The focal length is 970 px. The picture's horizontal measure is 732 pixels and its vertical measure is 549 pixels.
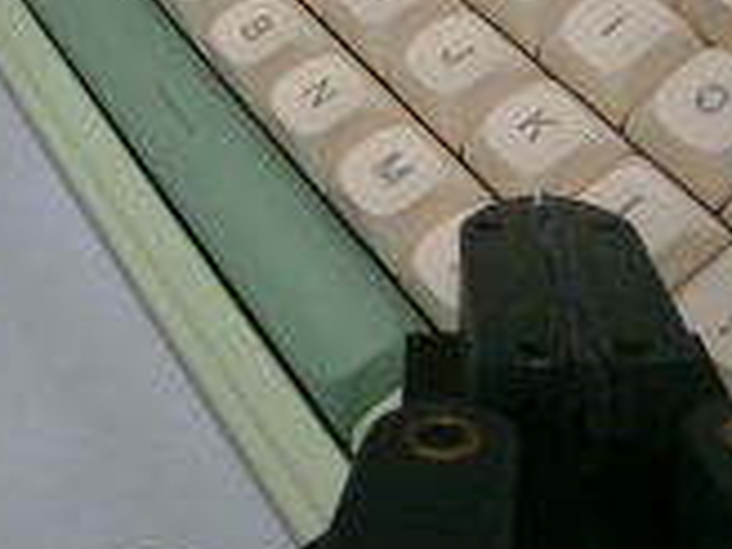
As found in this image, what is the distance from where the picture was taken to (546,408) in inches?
2.91

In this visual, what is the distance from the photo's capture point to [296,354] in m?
0.131

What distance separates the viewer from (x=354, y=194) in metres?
0.136

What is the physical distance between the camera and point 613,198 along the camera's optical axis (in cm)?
12.3

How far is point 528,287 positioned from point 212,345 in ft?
0.222

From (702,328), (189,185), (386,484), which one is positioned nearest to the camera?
(386,484)

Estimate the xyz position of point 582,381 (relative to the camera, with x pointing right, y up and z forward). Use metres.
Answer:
(0.016, -0.008, 0.073)

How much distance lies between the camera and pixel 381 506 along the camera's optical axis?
0.205 ft

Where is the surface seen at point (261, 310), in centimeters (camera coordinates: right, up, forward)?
(-1.4, -0.5, 13.6)

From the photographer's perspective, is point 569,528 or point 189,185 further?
point 189,185

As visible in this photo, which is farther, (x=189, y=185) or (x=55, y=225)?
(x=55, y=225)

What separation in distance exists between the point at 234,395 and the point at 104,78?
0.062 m

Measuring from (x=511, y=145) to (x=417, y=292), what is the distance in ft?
0.079

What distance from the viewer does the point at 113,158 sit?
160mm

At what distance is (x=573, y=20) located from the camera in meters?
0.137

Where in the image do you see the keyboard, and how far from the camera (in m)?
(582, 15), 0.137 m

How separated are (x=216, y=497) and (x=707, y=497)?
103mm

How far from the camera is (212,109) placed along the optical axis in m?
0.152
